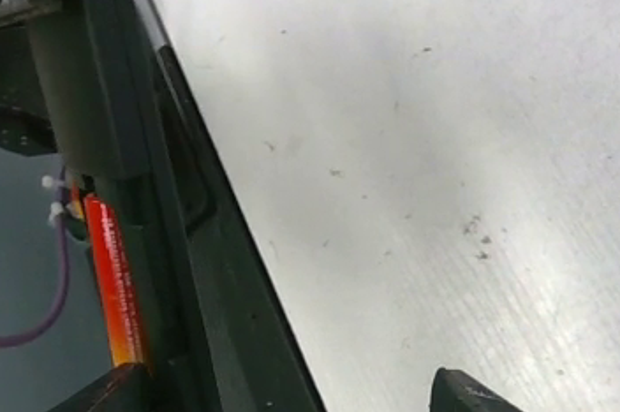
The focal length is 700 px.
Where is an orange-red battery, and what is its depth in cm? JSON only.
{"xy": [115, 301], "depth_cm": 14.2}
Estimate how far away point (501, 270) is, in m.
0.322
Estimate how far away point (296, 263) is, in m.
0.395
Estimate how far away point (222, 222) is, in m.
0.433
